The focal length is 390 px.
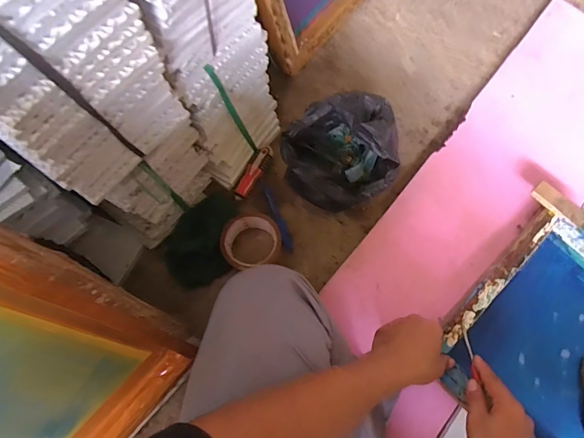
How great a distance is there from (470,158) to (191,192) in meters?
0.486

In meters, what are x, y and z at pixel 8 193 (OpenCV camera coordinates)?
(-0.327, -0.028, 0.495)

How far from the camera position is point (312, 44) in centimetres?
76.9

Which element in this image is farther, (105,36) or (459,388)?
(459,388)

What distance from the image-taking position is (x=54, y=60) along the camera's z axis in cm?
34.9

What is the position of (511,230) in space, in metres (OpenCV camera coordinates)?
(0.379, 0.020, 0.644)

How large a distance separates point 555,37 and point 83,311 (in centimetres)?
93.4

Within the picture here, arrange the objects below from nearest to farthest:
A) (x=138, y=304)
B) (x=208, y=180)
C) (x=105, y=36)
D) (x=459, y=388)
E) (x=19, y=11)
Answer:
1. (x=19, y=11)
2. (x=105, y=36)
3. (x=138, y=304)
4. (x=459, y=388)
5. (x=208, y=180)

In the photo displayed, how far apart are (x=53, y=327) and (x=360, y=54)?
0.686 metres

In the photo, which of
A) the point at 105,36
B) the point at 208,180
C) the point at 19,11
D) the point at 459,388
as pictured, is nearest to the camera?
the point at 19,11

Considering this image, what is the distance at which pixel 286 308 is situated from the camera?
0.494 m

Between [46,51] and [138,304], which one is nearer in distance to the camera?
[46,51]

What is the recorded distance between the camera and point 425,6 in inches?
32.27

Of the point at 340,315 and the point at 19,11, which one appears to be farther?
the point at 340,315

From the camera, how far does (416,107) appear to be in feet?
2.473

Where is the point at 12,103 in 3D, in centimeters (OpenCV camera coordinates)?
(-22.7, -9.4, 35.1)

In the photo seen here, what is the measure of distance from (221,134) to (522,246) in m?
0.508

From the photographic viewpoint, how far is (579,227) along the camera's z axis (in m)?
0.606

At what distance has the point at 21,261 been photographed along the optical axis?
31.7 cm

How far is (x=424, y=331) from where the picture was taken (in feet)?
1.615

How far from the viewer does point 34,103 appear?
1.166 ft

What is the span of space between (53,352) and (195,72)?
1.158ft

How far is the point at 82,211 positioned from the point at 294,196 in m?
0.325
